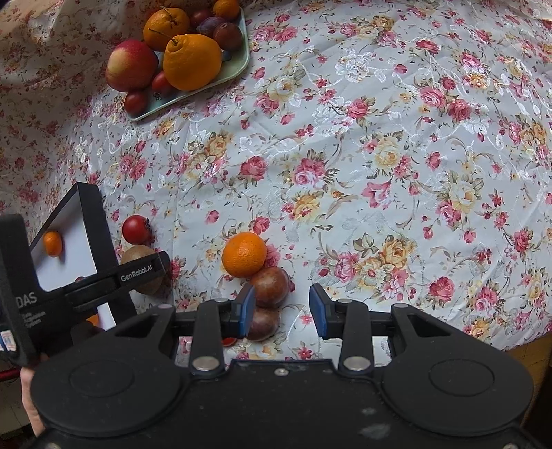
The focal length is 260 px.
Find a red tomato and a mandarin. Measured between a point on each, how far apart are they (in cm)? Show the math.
Red tomato: pixel (137, 231), depth ≈ 24.5 cm
Mandarin: pixel (244, 253), depth ≈ 20.3 cm
Offset in the image plane ≈ 12.7 cm
Depth offset = 24.5 − 20.3 = 4.2 cm
Total distance = √(offset in the image plane² + depth offset²) = √(12.7² + 4.2²) = 13.4 cm
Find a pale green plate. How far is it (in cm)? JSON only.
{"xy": [233, 67], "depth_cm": 25.1}
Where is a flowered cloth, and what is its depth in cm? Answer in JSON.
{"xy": [380, 139], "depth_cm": 21.3}
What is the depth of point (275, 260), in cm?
23.0
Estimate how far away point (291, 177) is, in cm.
23.1
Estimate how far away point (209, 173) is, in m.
0.248
